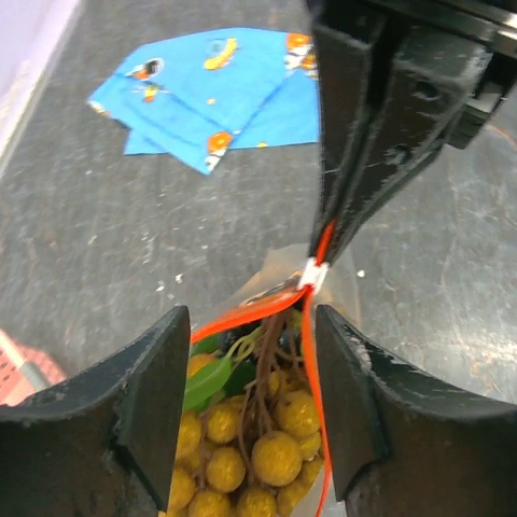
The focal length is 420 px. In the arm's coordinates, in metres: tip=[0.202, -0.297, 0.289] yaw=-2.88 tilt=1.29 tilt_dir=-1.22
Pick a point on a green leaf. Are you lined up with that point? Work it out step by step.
Green leaf: at (209, 381)
Spot straight below the gripper: (343, 386)
Offset right in the image ≈ -0.044 m
Offset up in the image ≈ -0.015 m
Image right, in the arm's axes = (cos(yaw), sin(yaw)) = (cos(-2.88), sin(-2.88)) = (-0.966, -0.259)
Image up, in the arm's axes = (-sin(yaw), cos(yaw)) = (0.259, -0.966)
Move = offset right × image right + offset up × image up = -0.044 × (-0.966, -0.259) + (-0.015) × (0.259, -0.966) = (0.039, 0.026) m
New position = tip + move = (0.202, -0.297) + (0.039, 0.026) = (0.241, -0.271) m
Distance to move = √(0.039² + 0.026²) = 0.047 m
Lined up (within 0.02 m)? 0.047 ≥ 0.02, so no
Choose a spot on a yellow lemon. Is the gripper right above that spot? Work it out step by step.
Yellow lemon: at (276, 455)
Spot straight below the gripper: (343, 386)
Offset right in the image ≈ -0.019 m
Offset up in the image ≈ -0.051 m
Image right, in the arm's axes = (cos(yaw), sin(yaw)) = (cos(-2.88), sin(-2.88)) = (-0.966, -0.259)
Image up, in the arm's axes = (-sin(yaw), cos(yaw)) = (0.259, -0.966)
Move = offset right × image right + offset up × image up = -0.019 × (-0.966, -0.259) + (-0.051) × (0.259, -0.966) = (0.005, 0.054) m
New position = tip + move = (0.202, -0.297) + (0.005, 0.054) = (0.207, -0.243) m
Distance to move = √(0.005² + 0.054²) = 0.054 m
Lined up (within 0.02 m)? 0.054 ≥ 0.02, so no
